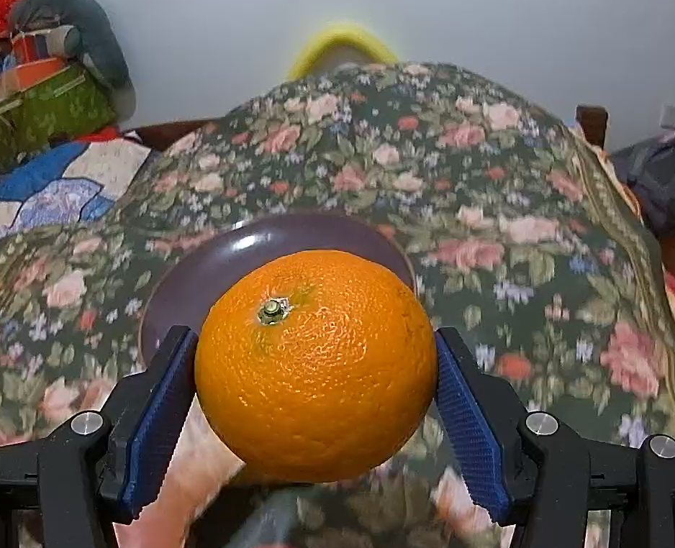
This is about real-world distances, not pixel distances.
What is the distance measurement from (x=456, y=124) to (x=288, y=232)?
0.332 m

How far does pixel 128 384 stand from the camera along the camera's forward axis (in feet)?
0.284

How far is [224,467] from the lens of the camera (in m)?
0.176

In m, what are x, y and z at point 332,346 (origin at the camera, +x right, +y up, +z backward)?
(-0.001, -0.016, -0.095)

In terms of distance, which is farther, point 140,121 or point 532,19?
point 140,121

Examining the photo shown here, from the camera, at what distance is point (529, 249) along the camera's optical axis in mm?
331

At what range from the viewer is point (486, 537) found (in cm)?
18.0

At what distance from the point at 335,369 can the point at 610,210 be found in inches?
17.89

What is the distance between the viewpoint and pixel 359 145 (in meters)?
0.557

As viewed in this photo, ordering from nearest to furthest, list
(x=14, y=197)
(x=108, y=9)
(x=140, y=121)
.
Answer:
1. (x=14, y=197)
2. (x=108, y=9)
3. (x=140, y=121)

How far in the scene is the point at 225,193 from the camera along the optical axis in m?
0.533

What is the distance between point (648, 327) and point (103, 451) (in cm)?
33.9

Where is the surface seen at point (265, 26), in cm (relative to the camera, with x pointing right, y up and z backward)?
(-23.9, 83.8, -133.2)

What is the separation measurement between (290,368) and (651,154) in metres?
1.451

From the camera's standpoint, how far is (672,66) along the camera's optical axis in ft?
3.696

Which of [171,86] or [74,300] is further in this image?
[171,86]

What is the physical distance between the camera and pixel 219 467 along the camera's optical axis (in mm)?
174

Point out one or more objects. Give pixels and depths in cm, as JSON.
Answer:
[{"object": "bag", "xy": [658, 175], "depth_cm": 106.3}]
